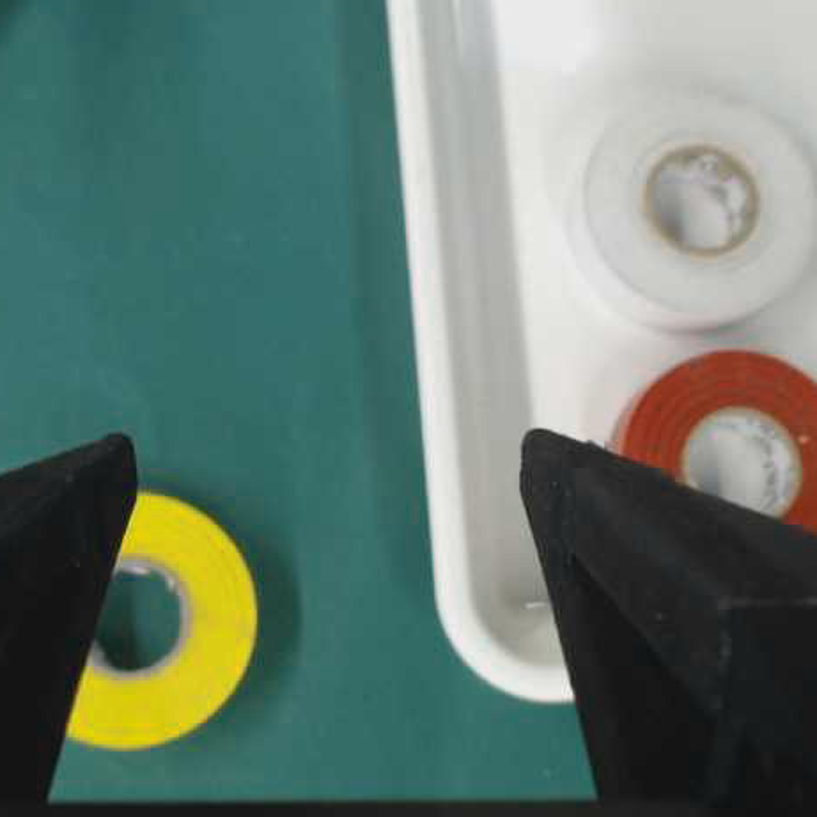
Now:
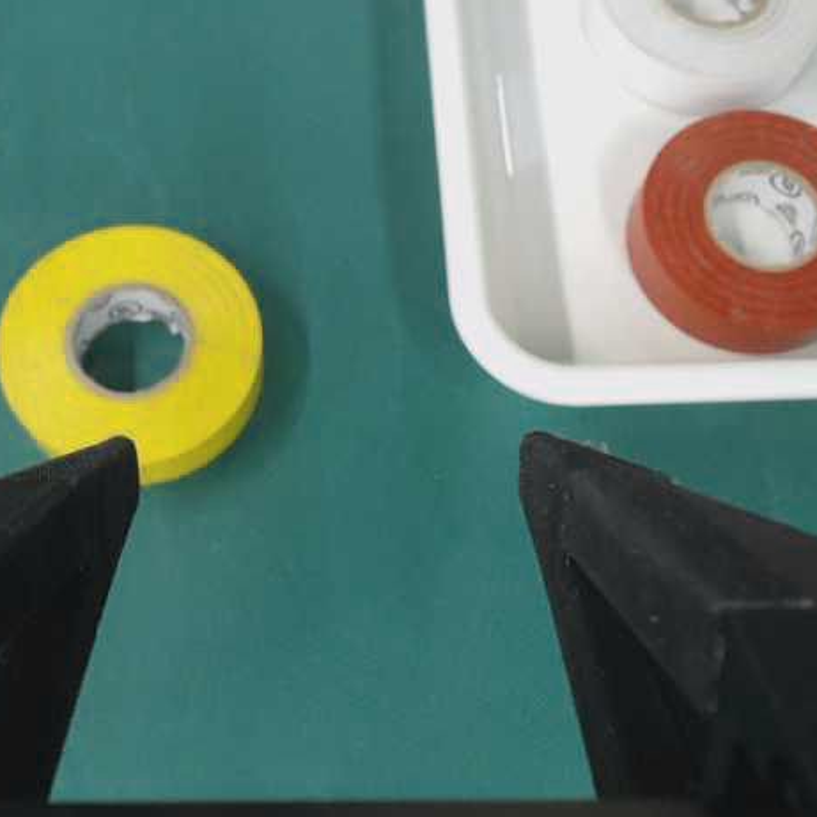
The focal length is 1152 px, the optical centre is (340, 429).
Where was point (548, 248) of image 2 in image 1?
hidden
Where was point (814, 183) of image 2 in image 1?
[791, 430]
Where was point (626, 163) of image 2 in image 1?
[608, 387]
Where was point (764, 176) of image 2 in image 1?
[742, 424]
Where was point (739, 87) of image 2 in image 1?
[722, 319]
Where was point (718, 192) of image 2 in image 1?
[696, 442]
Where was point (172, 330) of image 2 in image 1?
[168, 586]
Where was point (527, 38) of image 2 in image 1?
[511, 246]
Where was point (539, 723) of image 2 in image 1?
out of view
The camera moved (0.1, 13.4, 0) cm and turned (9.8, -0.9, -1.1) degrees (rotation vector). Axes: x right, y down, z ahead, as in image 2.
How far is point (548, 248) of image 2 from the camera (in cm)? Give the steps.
Same point in image 1: hidden, so can't triangulate
Depth by eye ≈ 34.9 cm
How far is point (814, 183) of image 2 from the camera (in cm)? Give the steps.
Same point in image 1: (791, 430)
Lens distortion: small
With the camera's turn undone = (791, 430) rotated by (-9.8, 0.9, 1.1) degrees = (817, 639)
Shift in y = 639 - 183 = 456 px
Pixels from centre = 639 - 429 = 210 px
Depth = (focal length * move down - pixels from centre * move ahead) / shift = (1152 * 13.4 - 210 * 0) / 456 = (15436.8 - 0) / 456 = 15436.8 / 456 = 33.9 cm
